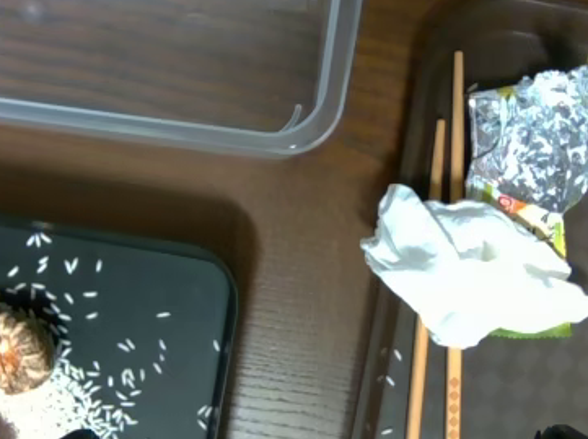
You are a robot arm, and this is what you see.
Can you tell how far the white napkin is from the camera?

244 millimetres

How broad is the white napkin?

63 millimetres

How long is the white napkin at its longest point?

96 millimetres

